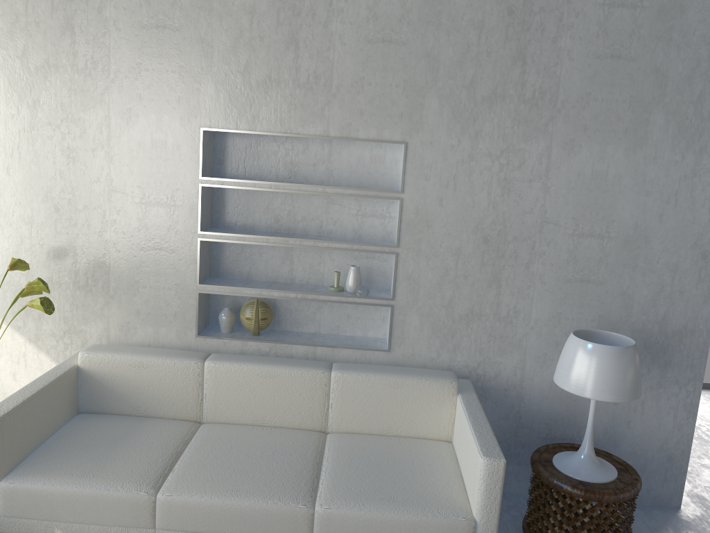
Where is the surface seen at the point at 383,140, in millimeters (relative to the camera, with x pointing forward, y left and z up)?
(2772, -130, 567)

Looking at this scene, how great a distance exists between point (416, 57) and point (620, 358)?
1.52 meters

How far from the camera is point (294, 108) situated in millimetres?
2757

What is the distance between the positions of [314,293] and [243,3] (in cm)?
133

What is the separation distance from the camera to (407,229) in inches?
112

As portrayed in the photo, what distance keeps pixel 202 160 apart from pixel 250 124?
0.92 ft

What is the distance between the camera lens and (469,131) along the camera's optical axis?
2754 mm

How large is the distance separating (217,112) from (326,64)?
534 mm

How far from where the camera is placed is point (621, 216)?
110 inches

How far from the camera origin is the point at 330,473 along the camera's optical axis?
2.39 meters

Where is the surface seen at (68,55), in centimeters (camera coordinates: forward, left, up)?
(275, 128, 94)

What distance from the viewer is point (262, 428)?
273 cm

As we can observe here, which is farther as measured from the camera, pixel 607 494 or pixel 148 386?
pixel 148 386

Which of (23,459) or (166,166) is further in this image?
(166,166)

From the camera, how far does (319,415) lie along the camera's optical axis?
2756 millimetres

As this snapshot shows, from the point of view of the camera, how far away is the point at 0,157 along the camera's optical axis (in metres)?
2.83

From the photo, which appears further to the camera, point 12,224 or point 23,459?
point 12,224

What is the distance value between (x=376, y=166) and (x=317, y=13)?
2.43 ft

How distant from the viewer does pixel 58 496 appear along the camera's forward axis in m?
2.19

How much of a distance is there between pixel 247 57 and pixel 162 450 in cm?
171

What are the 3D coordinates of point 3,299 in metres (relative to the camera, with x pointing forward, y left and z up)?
(2.95, 1.69, -0.16)
